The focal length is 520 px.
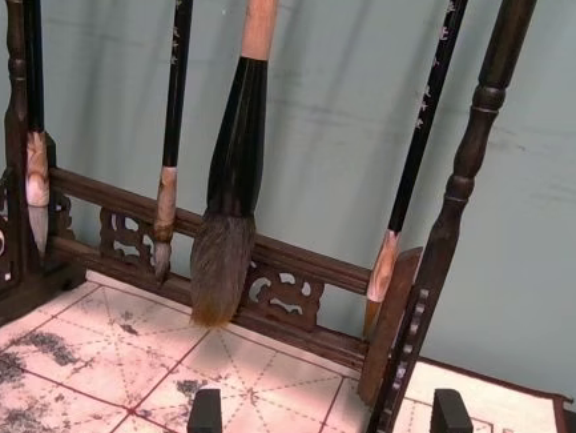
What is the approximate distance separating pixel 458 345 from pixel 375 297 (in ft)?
0.545

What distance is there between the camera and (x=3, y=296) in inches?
13.37

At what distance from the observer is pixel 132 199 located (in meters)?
0.311

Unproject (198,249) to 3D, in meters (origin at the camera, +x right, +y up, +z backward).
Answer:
(-0.045, -0.017, -0.268)

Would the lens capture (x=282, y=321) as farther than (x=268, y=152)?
No

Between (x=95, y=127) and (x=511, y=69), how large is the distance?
1.106 feet

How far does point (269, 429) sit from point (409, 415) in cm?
9.1

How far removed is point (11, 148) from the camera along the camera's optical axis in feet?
1.048

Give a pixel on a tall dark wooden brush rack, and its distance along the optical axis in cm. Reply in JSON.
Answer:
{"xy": [303, 260], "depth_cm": 27.6}

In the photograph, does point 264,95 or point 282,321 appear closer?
point 264,95

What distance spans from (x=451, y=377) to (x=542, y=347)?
0.234 ft

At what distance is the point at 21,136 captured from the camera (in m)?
0.314

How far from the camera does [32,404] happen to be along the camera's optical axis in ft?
0.946

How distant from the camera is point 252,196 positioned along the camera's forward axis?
259 mm

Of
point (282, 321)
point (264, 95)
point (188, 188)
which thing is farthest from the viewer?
point (188, 188)

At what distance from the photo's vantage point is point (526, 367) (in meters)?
0.372

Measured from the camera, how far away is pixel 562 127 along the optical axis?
317mm

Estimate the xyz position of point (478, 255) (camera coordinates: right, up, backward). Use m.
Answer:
(0.133, -0.027, -0.360)
